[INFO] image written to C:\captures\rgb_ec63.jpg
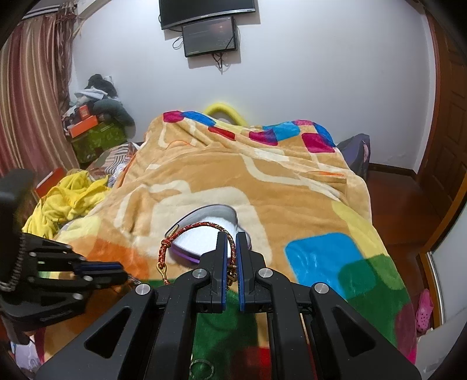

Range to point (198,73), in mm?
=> 1161 mm
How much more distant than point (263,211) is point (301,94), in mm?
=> 837 mm
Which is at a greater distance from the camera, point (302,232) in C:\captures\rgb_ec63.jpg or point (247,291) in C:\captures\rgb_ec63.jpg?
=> Point (302,232) in C:\captures\rgb_ec63.jpg
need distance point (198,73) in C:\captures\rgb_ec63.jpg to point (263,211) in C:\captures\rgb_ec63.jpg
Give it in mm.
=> 1333 mm
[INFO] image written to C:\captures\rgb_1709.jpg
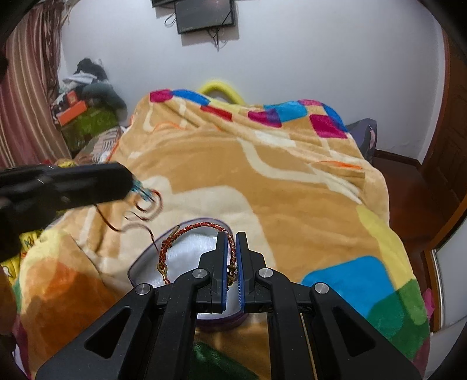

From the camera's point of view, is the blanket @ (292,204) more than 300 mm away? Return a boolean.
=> False
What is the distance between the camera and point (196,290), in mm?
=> 70 mm
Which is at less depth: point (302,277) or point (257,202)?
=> Point (302,277)
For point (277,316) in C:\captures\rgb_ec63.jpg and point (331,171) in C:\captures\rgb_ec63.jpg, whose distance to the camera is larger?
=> Point (331,171) in C:\captures\rgb_ec63.jpg
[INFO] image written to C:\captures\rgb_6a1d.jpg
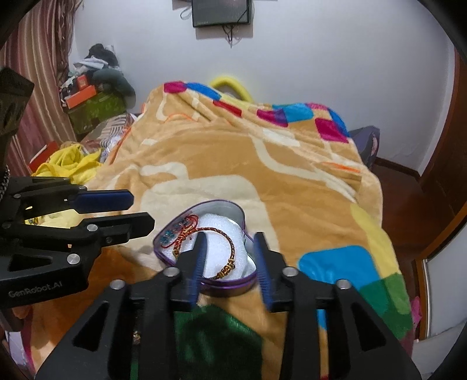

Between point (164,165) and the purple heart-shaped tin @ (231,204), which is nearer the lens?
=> The purple heart-shaped tin @ (231,204)
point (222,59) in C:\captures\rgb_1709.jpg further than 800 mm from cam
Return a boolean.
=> True
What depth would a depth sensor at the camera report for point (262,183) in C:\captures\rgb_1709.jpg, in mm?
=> 227 mm
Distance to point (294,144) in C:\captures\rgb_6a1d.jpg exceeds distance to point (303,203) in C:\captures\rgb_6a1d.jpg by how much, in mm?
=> 255 mm
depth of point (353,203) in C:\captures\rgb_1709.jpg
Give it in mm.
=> 206 mm
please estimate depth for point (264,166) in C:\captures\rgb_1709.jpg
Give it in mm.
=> 245 mm
